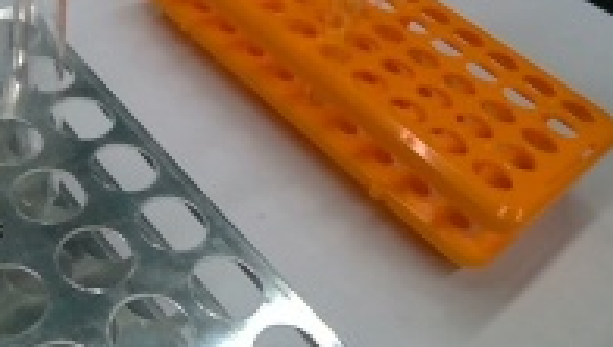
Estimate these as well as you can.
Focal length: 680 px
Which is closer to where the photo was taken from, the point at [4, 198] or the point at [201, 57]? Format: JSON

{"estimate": "point at [4, 198]"}

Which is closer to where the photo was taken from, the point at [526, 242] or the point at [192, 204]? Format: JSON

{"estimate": "point at [192, 204]"}

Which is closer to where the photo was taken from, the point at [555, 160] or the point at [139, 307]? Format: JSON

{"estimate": "point at [139, 307]"}

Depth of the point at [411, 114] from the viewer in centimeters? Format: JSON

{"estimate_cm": 30.6}

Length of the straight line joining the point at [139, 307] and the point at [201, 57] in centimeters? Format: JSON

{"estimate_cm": 22.6}

